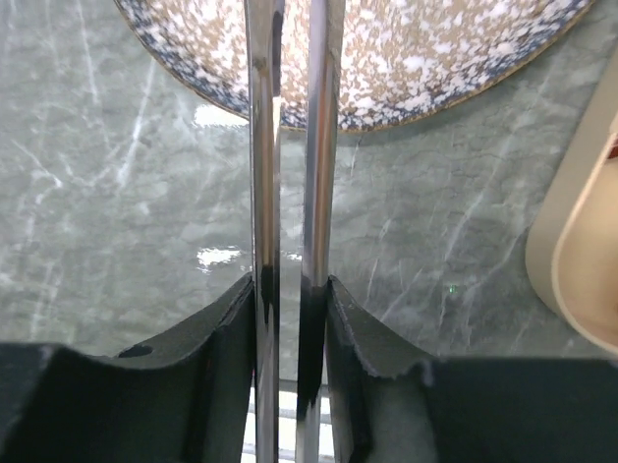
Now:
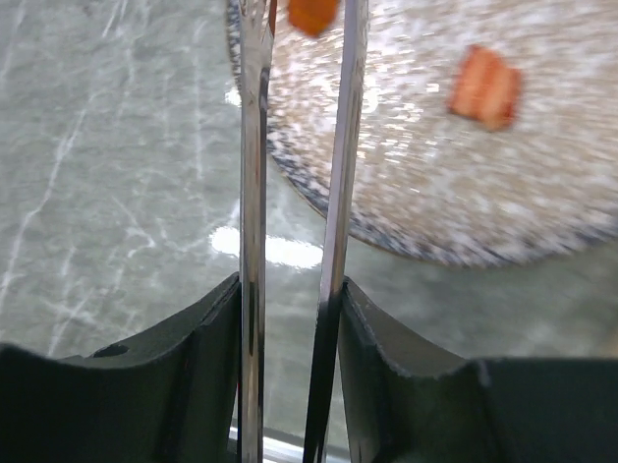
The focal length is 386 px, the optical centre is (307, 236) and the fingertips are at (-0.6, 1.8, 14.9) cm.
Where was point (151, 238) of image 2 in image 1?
[57, 178]
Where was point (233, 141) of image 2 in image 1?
[123, 55]
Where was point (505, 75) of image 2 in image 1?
out of view
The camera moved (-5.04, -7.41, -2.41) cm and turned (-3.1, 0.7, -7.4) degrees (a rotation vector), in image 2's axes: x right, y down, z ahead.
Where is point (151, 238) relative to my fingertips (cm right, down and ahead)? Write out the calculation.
Match in image 1: (57, 178)
Lens distortion: small
Without the rotation = (57, 178) rotated by (3.1, -0.7, 7.4) degrees = (58, 123)
Parallax in y = 123 − 238 = -115 px
Pixels from centre = 123 − 236 = -113 px
Depth = (focal length × move down − pixels from centre × move ahead) / parallax = (386 × (-7.41) − (-113) × (-2.41)) / (-115) = (-2860.26 − 272.33) / (-115) = -3132.59 / (-115) = 27.2 cm
Right of the camera = (x − centre x) × depth / focal length = (151 − 307) × 27.2 / 386 = -11.0 cm
Down from the camera = (y − centre y) × depth / focal length = (238 − 236) × 27.2 / 386 = 0.1 cm
From the fingertips = (right, down, depth) − fingertips = (-11.0, 0.1, 27.2) − (-0.6, 1.8, 14.9) = (-10.4, -1.7, 12.3) cm
Would closing now pinch that exact spot? no
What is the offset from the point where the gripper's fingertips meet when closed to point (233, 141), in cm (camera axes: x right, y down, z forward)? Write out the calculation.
Match in image 1: (123, 55)
Lens distortion: small
Without the rotation = (123, 55) rotated by (3.1, -0.7, 7.4) degrees = (139, 4)
Parallax in y = 4 − 141 = -137 px
Pixels from centre = 4 − 236 = -232 px
Depth = (focal length × move down − pixels from centre × move ahead) / parallax = (386 × (-7.41) − (-232) × (-2.41)) / (-137) = (-2860.26 − 559.12) / (-137) = -3419.38 / (-137) = 25.0 cm
Right of the camera = (x − centre x) × depth / focal length = (233 − 307) × 25.0 / 386 = -4.8 cm
Down from the camera = (y − centre y) × depth / focal length = (141 − 236) × 25.0 / 386 = -6.2 cm
From the fingertips = (right, down, depth) − fingertips = (-4.8, -6.2, 25.0) − (-0.6, 1.8, 14.9) = (-4.2, -8.0, 10.1) cm
Would closing now pinch that exact spot? no
